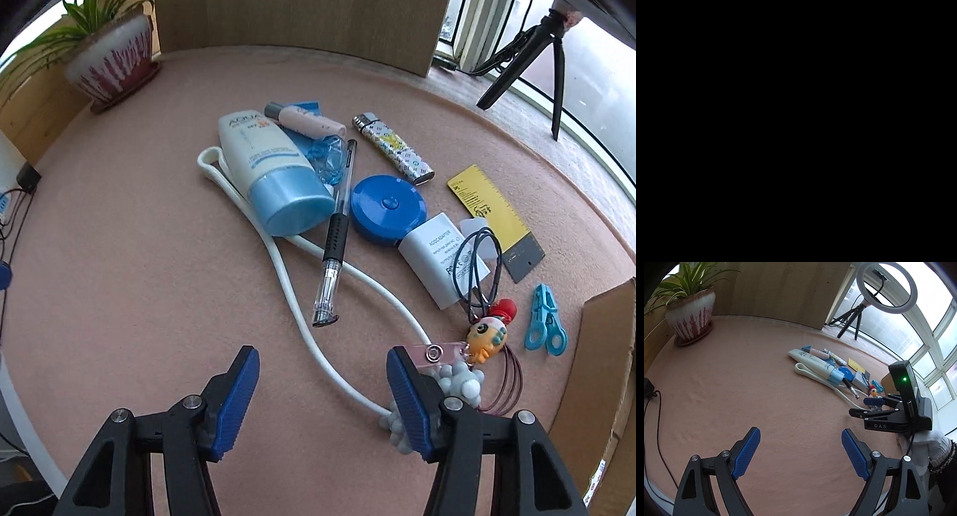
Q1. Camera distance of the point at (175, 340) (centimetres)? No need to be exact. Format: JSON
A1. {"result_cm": 14}

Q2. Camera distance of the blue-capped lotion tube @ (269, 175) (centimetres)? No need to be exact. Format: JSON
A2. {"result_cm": 14}

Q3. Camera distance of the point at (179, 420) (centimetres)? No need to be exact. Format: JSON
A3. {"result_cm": 6}

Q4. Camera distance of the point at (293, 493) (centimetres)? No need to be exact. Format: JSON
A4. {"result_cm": 10}

